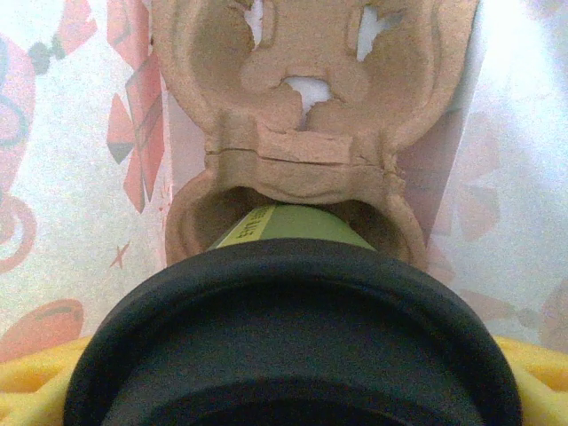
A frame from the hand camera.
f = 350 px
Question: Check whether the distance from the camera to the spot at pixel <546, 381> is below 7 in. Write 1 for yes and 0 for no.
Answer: 1

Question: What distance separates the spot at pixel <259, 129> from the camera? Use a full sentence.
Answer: The spot at pixel <259, 129> is at a depth of 4.8 in.

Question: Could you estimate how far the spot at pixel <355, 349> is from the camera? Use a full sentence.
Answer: The spot at pixel <355, 349> sits 2.1 in from the camera.

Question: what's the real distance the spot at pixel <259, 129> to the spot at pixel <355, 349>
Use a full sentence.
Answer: The 3D distance between the spot at pixel <259, 129> and the spot at pixel <355, 349> comes to 3.4 in.

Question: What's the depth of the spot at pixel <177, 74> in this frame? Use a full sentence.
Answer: Relative to the camera, the spot at pixel <177, 74> sits at a depth of 4.8 in.

